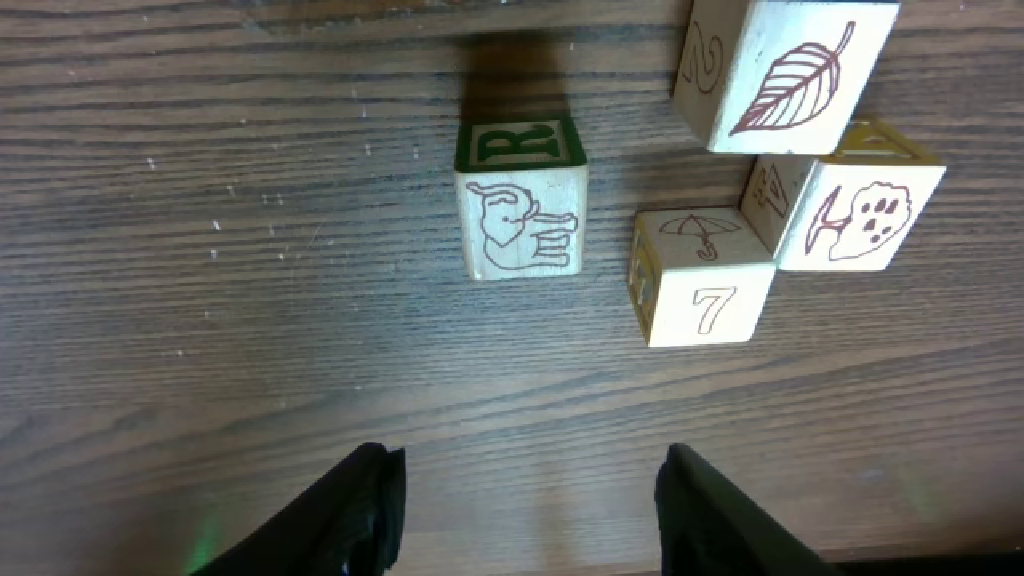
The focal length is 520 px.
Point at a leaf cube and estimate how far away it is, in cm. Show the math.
Location: (786, 72)
Endpoints: (679, 76), (868, 76)
Span in pixels = 868 − 679 = 189 px
Actual span ≈ 3.8 cm
Distance from the camera = focal length × actual span ÷ span in pixels = 520 × 3.8 ÷ 189 = 10.5 cm
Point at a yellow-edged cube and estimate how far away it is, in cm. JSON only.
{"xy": [858, 202], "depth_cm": 12.2}
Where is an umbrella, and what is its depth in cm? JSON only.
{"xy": [701, 228], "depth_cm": 14.7}
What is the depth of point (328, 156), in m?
0.140
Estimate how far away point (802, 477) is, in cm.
25.9
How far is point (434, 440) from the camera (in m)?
0.225
